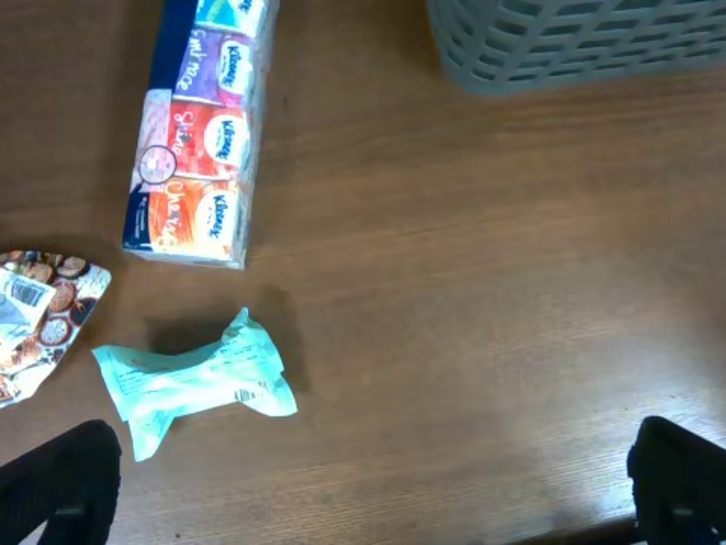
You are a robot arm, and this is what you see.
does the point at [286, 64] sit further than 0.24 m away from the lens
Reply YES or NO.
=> YES
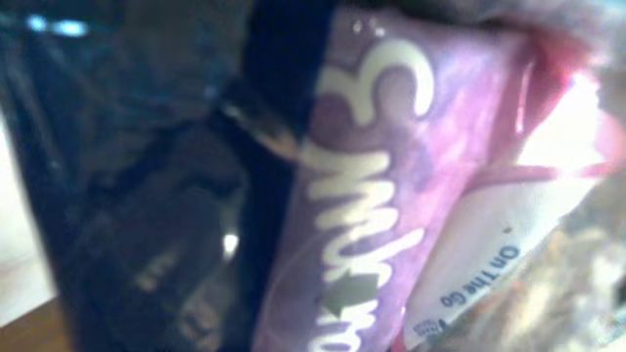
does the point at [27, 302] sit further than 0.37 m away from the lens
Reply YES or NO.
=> YES
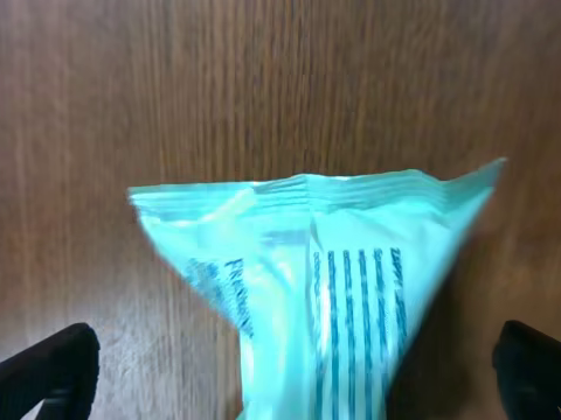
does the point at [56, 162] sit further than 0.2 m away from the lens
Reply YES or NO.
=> NO
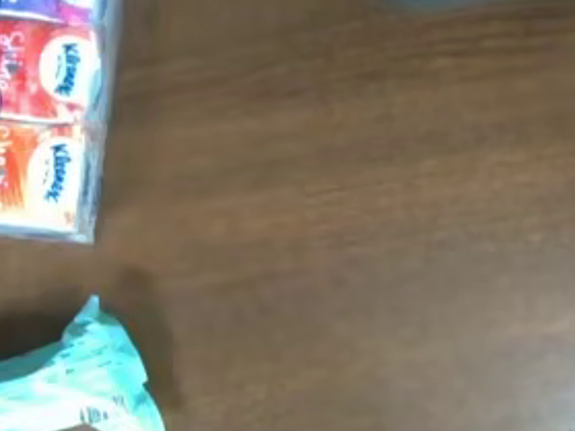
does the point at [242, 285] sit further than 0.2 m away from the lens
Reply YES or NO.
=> YES
